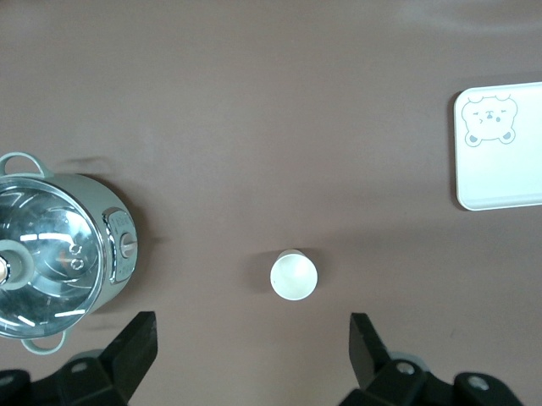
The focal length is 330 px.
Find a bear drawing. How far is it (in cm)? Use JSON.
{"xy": [488, 116], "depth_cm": 59.4}
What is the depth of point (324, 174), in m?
0.603
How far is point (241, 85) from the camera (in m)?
0.586
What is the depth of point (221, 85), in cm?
58.5
